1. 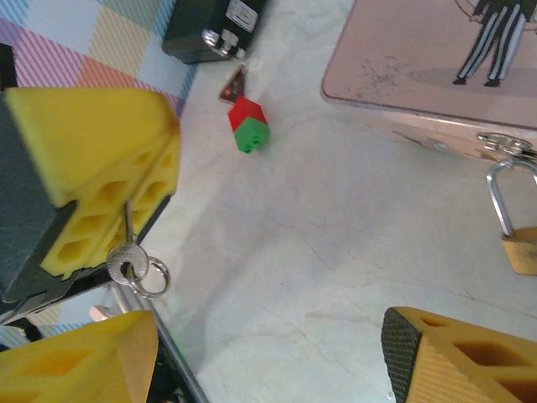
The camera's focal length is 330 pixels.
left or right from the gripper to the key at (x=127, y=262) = Left
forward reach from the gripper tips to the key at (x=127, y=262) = 2.7 centimetres
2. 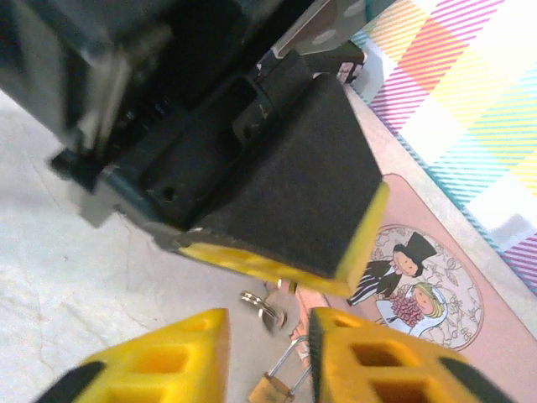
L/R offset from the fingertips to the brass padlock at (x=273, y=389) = Right 0.5 centimetres
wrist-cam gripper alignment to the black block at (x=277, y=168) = Right 0.1 centimetres, up 4.6 centimetres
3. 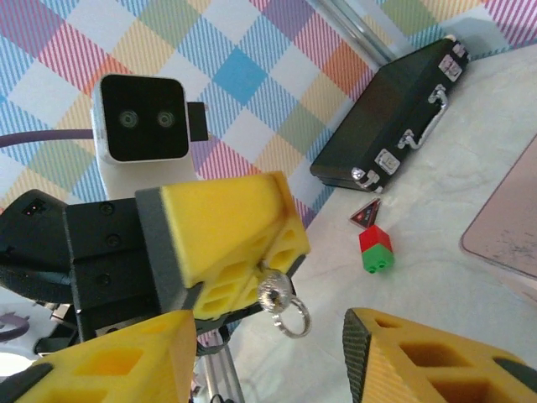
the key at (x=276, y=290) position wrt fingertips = Right 0.2 centimetres, up 0.1 centimetres, forward 1.4 centimetres
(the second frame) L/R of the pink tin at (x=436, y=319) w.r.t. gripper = Right
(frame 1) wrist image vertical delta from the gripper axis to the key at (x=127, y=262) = Up 0.2 centimetres
